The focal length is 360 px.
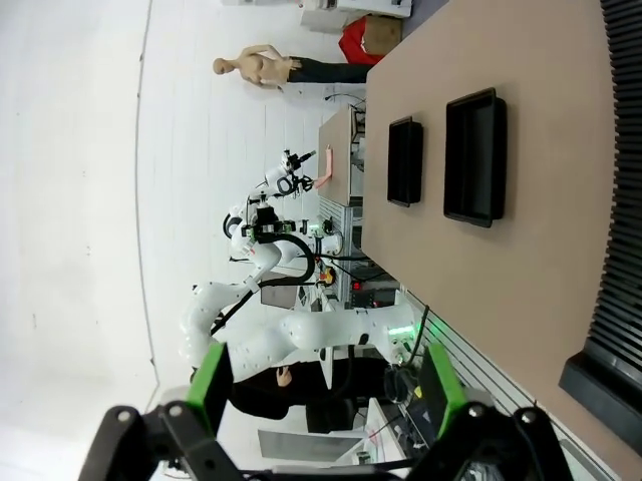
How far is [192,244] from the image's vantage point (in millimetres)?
3536

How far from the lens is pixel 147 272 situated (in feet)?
11.443

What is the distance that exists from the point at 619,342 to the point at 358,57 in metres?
3.338

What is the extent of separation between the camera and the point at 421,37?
0.655 m

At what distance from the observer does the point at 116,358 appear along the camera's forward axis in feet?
11.595

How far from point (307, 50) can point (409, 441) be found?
3.593 meters

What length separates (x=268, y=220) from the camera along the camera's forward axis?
103.2 centimetres

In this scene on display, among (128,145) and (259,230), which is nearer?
(259,230)

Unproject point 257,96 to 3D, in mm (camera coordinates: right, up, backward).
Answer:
(-644, 1541, -3359)

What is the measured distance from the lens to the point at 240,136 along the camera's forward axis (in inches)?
134.43

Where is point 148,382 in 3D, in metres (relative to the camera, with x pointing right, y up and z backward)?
(-2.019, -1.561, -3.675)

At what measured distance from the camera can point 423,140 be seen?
0.696 m

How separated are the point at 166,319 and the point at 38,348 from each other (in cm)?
182.8

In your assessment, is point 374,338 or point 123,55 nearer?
point 374,338

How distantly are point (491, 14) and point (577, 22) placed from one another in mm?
185

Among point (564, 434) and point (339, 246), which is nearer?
point (564, 434)

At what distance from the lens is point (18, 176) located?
2.883 metres
